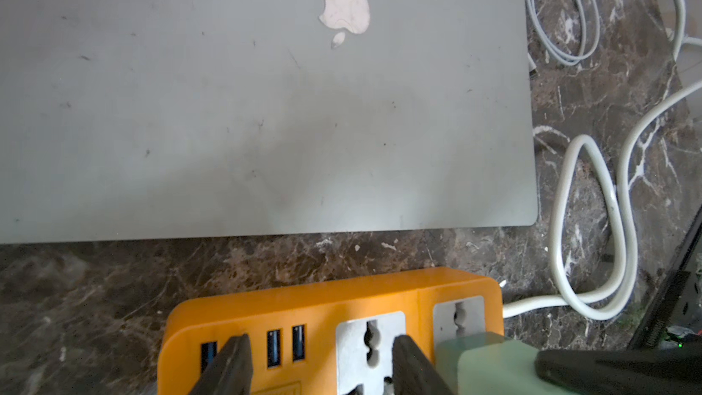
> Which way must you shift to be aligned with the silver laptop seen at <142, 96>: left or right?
left
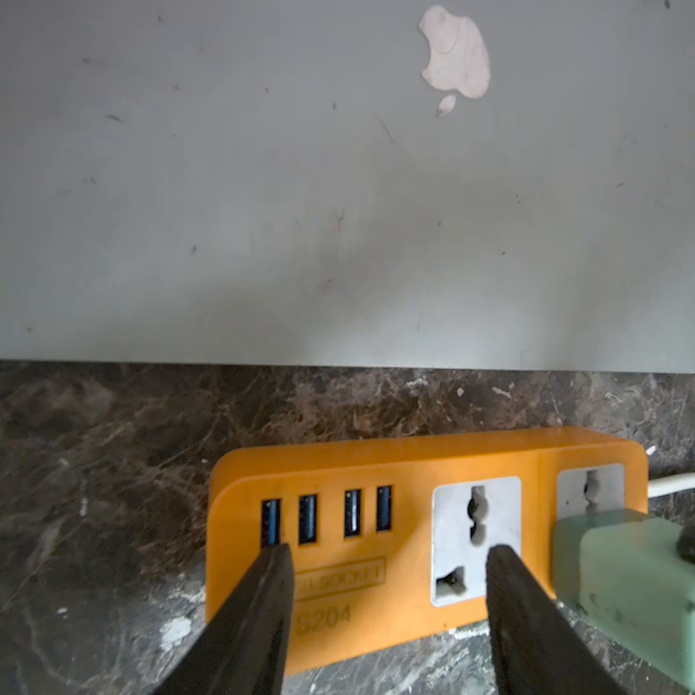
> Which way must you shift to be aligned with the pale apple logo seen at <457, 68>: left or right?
right
